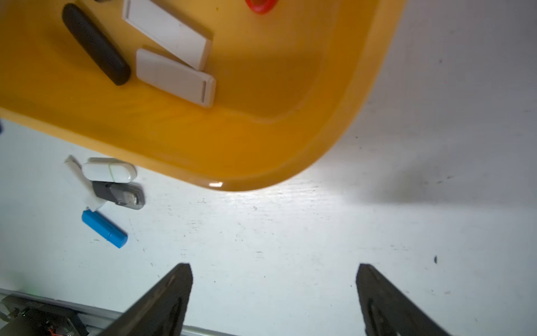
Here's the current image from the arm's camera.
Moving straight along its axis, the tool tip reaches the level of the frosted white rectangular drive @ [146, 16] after 3 in.
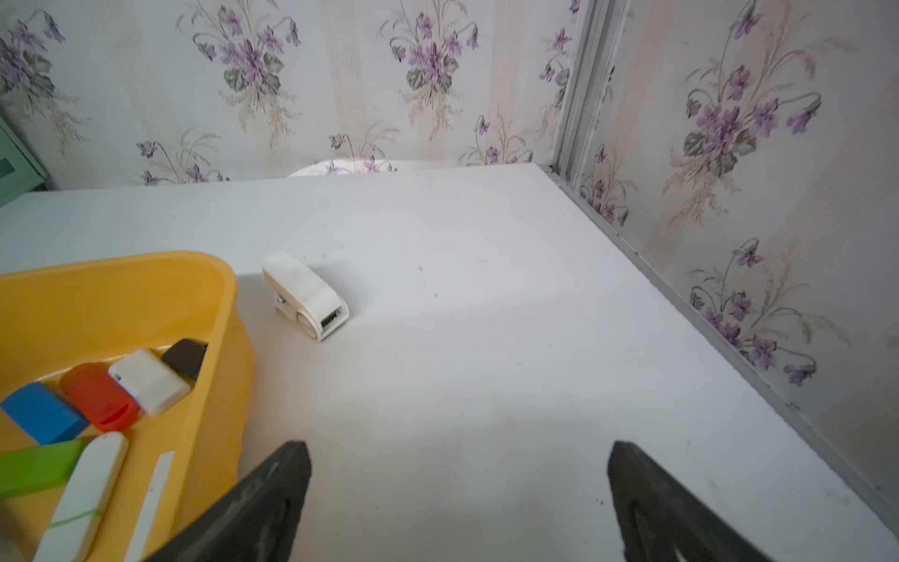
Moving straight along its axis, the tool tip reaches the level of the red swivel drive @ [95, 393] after 3 in.
